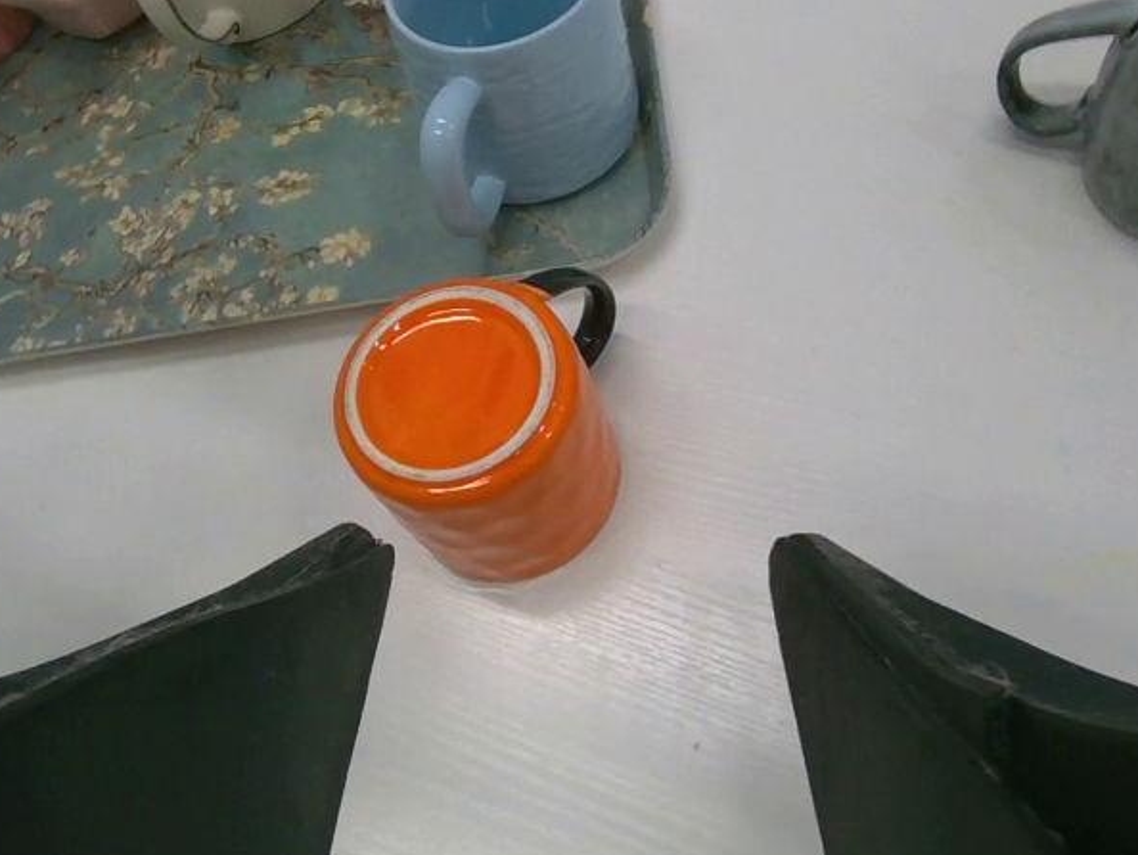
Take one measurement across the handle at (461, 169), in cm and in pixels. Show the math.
Physical span ≈ 5.9 cm
Opposite edges: (442, 91), (478, 236)
Apparent span = √((478 − 442)² + (236 − 91)²) = 149 px
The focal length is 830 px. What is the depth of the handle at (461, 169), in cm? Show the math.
Depth = focal length × physical span / apparent span = 830 × 5.9 / 149 = 32.9 cm
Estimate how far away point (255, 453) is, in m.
0.359
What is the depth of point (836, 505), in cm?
31.1
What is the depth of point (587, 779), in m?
0.287
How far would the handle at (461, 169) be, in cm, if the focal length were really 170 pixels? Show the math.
Depth = focal length × physical span / apparent span = 170 × 5.9 / 149 = 6.7 cm
